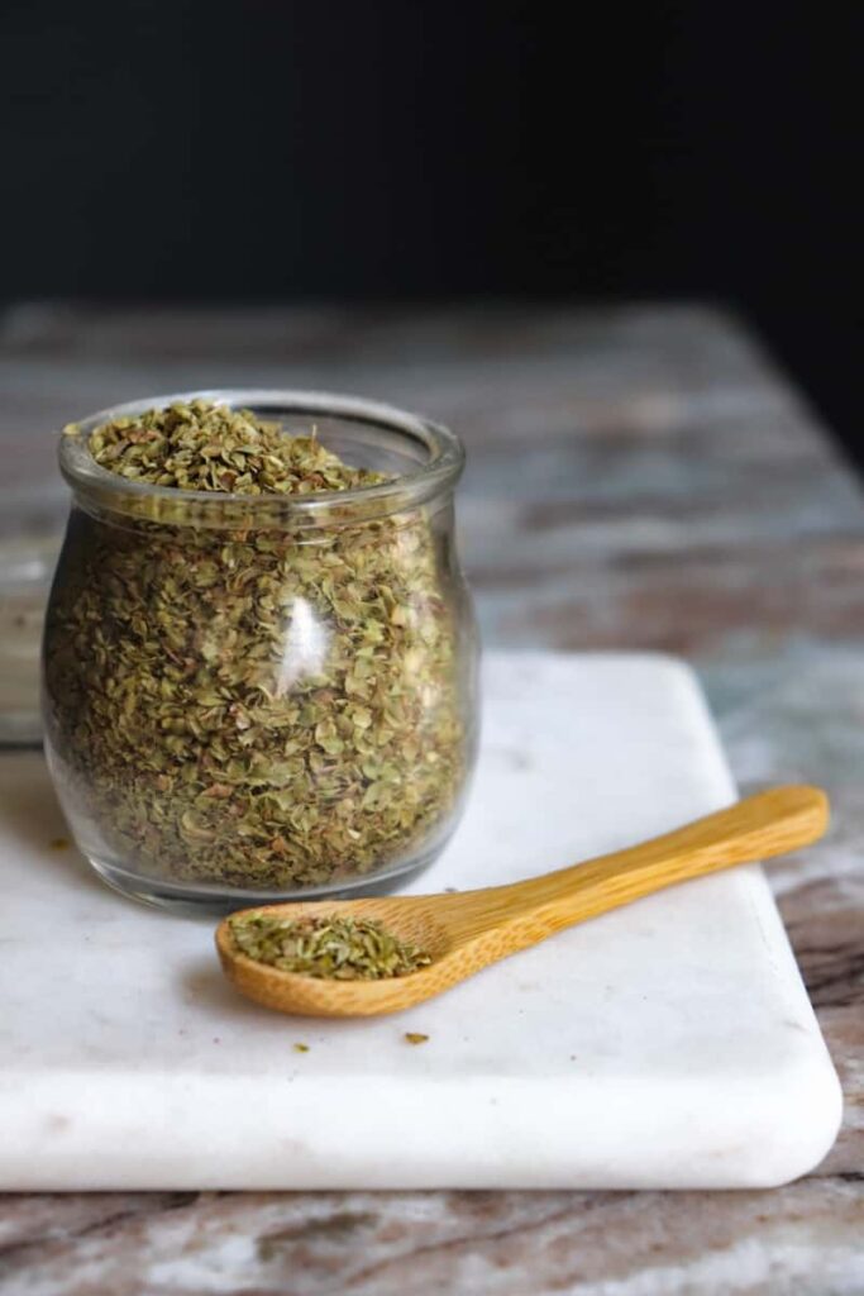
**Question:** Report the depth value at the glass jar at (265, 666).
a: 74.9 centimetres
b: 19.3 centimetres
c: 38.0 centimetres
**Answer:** c

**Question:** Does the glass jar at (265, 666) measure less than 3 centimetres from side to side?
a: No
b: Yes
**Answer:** a

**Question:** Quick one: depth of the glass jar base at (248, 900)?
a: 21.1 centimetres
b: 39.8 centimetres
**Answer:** b

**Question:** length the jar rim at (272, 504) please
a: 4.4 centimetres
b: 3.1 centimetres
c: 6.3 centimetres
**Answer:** c

